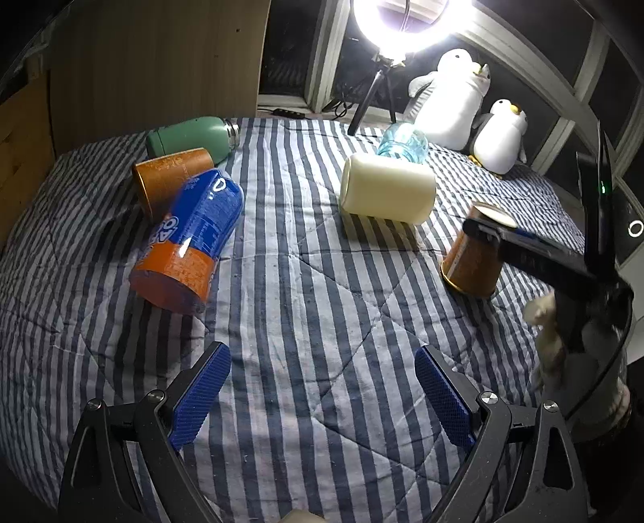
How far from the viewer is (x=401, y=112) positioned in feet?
1.755

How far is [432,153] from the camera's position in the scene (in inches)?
17.65

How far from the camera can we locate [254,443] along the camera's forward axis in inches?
5.48

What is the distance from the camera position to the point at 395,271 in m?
0.250

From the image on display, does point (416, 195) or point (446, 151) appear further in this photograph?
point (446, 151)

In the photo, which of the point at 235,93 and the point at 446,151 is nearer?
the point at 235,93

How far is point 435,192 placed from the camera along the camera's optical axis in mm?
245

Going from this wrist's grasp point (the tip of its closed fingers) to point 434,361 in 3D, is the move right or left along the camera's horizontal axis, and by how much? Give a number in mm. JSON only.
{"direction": "right", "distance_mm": 48}

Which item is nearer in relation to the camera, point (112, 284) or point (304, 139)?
point (112, 284)

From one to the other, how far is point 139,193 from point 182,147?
7.6 centimetres

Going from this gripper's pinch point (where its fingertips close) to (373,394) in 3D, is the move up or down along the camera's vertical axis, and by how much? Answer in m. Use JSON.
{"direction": "down", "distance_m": 0.060}

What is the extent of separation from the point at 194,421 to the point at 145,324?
0.476 ft

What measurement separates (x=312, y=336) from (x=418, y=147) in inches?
12.29

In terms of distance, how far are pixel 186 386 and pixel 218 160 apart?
309 millimetres

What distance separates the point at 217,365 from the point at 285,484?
113 mm

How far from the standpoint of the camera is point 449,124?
445mm

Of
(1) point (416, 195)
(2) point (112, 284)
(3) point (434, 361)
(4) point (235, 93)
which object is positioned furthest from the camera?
(4) point (235, 93)

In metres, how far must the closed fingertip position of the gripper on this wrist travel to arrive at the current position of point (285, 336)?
0.070

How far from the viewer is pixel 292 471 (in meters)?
0.133

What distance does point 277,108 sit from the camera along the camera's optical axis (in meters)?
0.483

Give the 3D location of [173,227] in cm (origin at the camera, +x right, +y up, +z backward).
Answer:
(-11.1, 3.5, -15.8)

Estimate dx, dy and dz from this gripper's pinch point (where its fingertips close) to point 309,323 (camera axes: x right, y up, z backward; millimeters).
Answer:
(-11, -6, -72)

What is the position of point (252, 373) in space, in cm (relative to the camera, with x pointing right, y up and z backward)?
(-5.3, -7.4, -17.0)

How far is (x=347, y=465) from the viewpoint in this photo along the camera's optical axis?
0.142m

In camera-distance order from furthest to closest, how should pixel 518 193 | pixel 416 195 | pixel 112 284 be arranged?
pixel 518 193, pixel 416 195, pixel 112 284

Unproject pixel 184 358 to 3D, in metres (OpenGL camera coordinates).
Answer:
(-0.108, -0.066, -0.165)

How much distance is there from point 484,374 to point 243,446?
229mm
